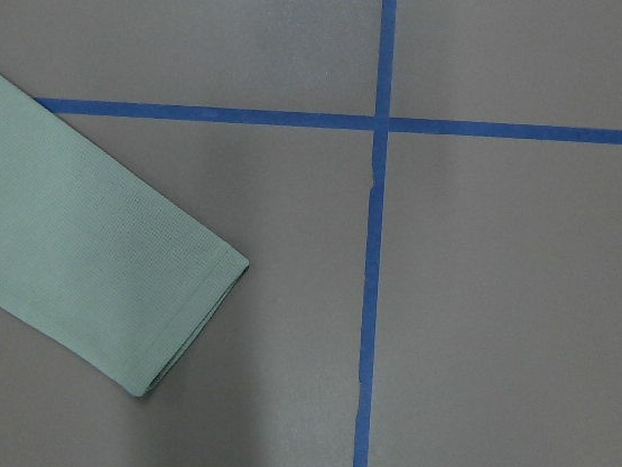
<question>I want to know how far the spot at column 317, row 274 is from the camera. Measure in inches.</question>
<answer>14.3 inches</answer>
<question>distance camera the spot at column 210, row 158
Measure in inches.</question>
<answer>14.2 inches</answer>
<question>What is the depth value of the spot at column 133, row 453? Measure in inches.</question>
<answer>14.2 inches</answer>
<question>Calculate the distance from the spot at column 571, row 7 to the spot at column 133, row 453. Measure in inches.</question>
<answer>17.2 inches</answer>
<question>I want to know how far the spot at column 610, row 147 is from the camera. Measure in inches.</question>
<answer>14.3 inches</answer>
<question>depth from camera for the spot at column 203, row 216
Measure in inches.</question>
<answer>14.2 inches</answer>
